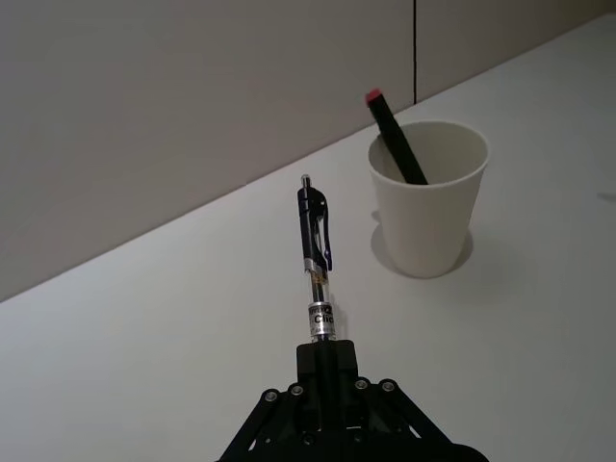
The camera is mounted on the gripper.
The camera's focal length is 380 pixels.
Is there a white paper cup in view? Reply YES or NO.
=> YES
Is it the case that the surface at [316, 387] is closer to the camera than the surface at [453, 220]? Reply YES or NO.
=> YES
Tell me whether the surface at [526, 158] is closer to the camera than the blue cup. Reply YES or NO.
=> This photo doesn't show any blue cup.
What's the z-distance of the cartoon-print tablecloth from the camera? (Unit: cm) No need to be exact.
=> The camera can't see the cartoon-print tablecloth from here.
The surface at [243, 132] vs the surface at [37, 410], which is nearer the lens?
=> Pretty sure it's the surface at [37, 410].
